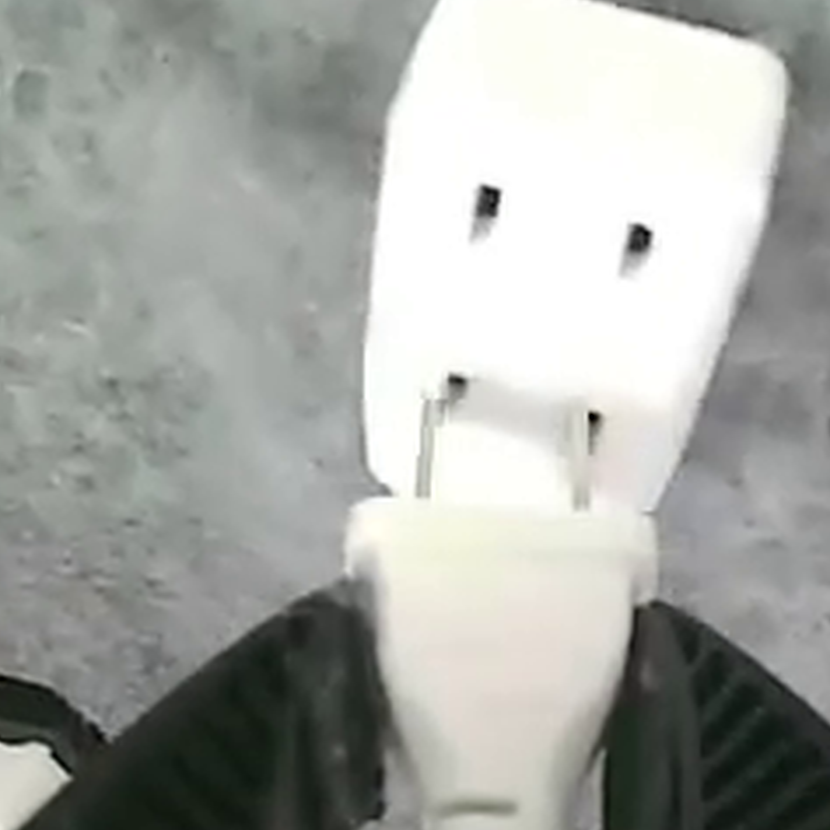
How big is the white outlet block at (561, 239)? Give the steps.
Physical size ≈ 4.3 cm
Opposite edges: (506, 501), (612, 4)
Apparent size = √((612 - 506)² + (501 - 4)²) = 508 px
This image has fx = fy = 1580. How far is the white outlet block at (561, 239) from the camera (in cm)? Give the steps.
Depth = focal length × physical size / apparent size = 1580 × 4.3 / 508 = 13.4 cm
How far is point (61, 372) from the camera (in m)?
0.18
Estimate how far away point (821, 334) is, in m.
0.16
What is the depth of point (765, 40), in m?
0.14
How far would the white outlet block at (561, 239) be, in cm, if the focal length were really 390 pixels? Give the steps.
Depth = focal length × physical size / apparent size = 390 × 4.3 / 508 = 3.3 cm
